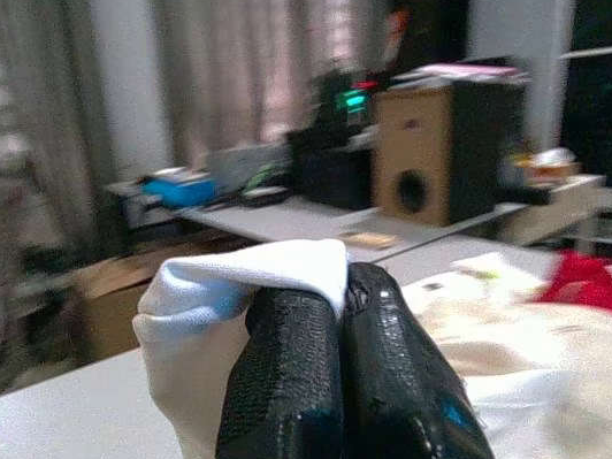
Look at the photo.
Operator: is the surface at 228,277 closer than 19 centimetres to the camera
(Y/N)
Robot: Y.
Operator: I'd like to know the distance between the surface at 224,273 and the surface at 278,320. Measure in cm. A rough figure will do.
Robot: 2
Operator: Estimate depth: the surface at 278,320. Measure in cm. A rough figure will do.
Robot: 7
